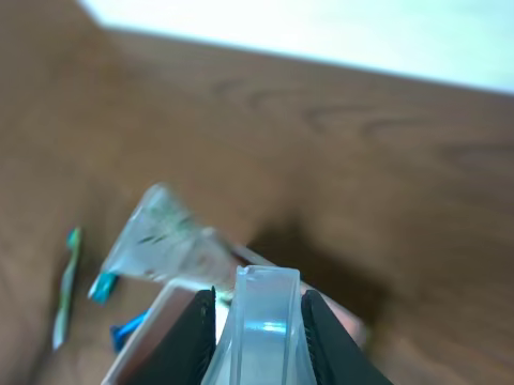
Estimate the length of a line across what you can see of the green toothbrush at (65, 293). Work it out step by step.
Real span: about 18.9 cm
Endpoints: (58, 347), (76, 227)
Span in the image = sqrt((76 - 58)^2 + (347 - 227)^2) = 121 px
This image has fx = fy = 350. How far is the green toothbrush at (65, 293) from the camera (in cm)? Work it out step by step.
Distance from the camera = focal length * real span / span in the image = 350 * 18.9 / 121 = 54.7 cm
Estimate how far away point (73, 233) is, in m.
0.60
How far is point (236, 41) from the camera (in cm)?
65.4
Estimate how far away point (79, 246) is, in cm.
57.9
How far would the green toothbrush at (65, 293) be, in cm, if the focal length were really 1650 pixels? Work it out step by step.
Distance from the camera = focal length * real span / span in the image = 1650 * 18.9 / 121 = 257.7 cm
